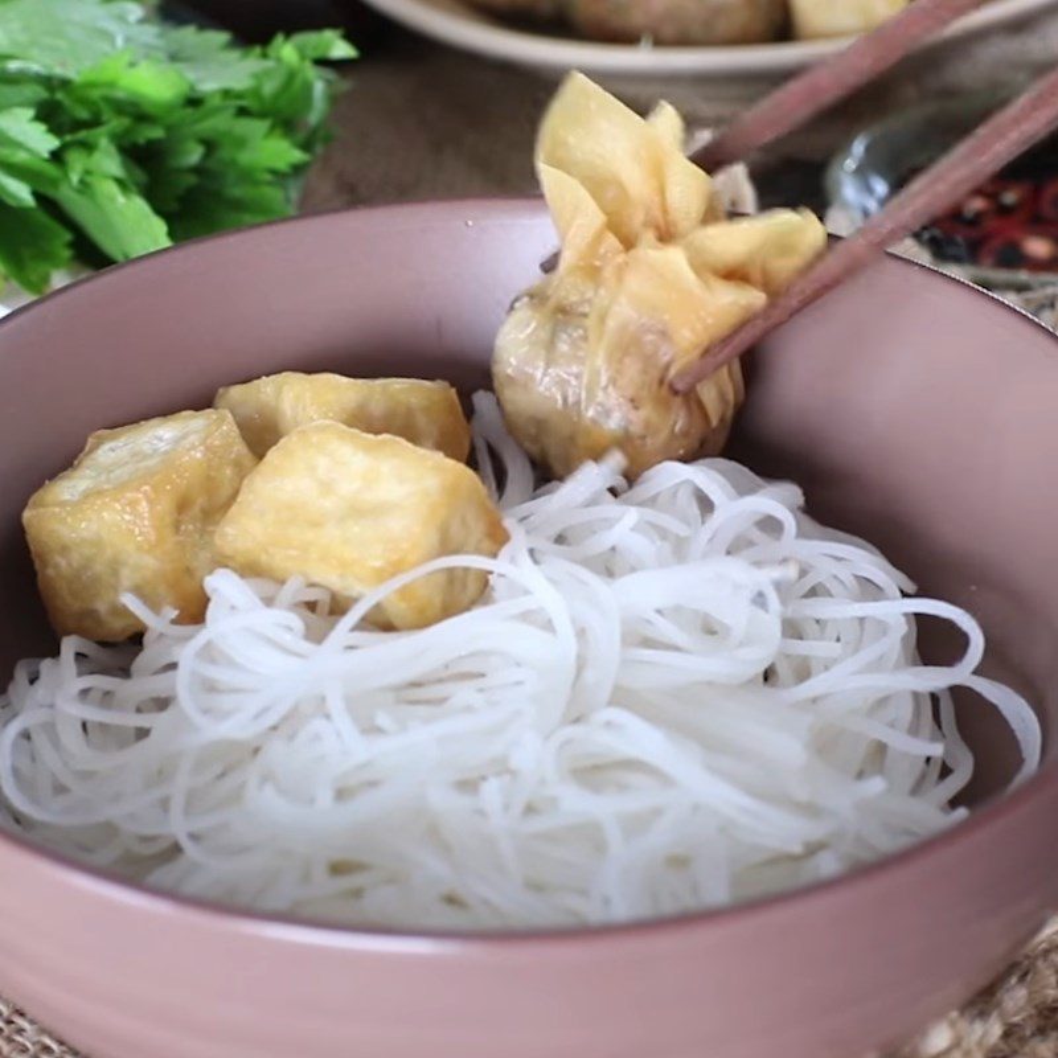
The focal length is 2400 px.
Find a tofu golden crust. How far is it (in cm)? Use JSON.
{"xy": [364, 520], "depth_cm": 34.8}
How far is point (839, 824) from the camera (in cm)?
32.6
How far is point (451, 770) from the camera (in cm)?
33.3
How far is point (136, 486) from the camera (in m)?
0.354
